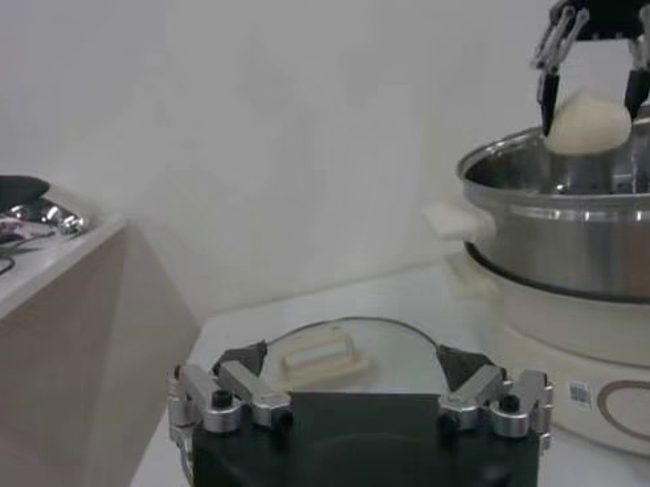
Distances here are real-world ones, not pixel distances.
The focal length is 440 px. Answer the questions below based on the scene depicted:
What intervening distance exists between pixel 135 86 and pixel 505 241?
564 millimetres

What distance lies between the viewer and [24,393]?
85.4 cm

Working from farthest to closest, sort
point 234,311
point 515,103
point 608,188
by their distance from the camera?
1. point 234,311
2. point 515,103
3. point 608,188

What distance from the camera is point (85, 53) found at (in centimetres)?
62.6

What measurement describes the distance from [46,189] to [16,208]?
0.153 feet

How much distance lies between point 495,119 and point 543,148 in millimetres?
198

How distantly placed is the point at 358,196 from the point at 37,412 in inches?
30.16

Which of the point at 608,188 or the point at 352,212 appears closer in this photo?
the point at 608,188

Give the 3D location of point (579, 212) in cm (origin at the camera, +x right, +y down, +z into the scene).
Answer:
(16.5, -2.0, 27.7)

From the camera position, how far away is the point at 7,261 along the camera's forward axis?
0.58 meters

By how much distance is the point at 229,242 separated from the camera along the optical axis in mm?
730

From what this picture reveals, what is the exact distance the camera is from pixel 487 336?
520mm

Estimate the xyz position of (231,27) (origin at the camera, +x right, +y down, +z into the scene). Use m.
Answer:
(-0.130, -0.301, 0.607)

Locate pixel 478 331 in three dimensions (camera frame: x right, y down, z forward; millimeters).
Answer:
(190, 109, 532)

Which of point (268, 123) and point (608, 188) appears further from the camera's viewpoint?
point (268, 123)

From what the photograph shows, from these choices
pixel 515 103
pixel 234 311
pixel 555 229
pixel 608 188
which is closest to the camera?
pixel 555 229

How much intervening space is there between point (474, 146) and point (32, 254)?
0.65 meters

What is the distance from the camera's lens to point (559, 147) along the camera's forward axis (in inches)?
16.30

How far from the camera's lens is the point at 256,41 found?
2.012 feet

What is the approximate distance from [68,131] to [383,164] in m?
0.48

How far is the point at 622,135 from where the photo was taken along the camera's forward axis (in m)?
0.38

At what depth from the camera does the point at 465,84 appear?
627 mm

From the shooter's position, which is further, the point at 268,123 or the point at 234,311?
the point at 234,311
